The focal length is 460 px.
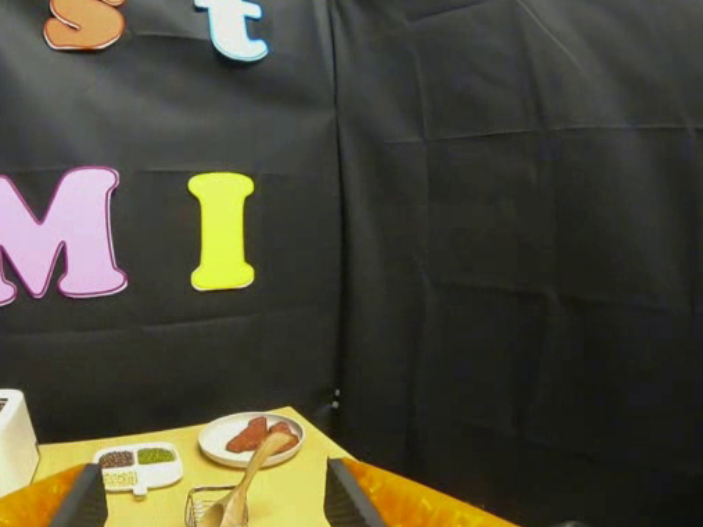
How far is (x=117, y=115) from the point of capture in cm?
81.3

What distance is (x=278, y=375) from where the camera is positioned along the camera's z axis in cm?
109.2

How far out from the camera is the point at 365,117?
116.1 centimetres

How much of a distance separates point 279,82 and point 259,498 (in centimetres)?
107.3

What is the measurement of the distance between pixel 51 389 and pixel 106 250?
0.364 m

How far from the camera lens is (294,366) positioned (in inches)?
44.25

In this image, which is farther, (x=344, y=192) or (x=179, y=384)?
(x=344, y=192)

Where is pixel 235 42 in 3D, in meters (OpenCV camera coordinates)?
(-0.255, -0.649, 0.983)

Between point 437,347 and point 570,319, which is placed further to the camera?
point 437,347

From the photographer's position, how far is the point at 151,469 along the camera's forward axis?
61.3 centimetres

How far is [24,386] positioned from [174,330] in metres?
0.366

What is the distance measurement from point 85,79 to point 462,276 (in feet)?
3.221

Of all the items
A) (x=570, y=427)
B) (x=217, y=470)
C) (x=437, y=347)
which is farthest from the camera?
(x=437, y=347)

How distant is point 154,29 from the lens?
2.797ft

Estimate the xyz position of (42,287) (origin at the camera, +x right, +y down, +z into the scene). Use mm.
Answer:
(-608, 55, 724)

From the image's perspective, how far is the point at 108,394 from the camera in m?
0.814

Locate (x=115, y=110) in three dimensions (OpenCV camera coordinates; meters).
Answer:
(-0.488, -0.391, 0.810)

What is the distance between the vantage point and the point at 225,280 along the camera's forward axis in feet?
3.252

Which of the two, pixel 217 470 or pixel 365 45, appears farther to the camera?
pixel 365 45

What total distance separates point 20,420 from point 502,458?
1.008 m

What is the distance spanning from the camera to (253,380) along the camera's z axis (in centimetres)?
104.5

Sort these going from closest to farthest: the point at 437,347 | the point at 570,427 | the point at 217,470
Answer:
the point at 217,470, the point at 570,427, the point at 437,347

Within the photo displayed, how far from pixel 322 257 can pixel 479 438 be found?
0.662 metres
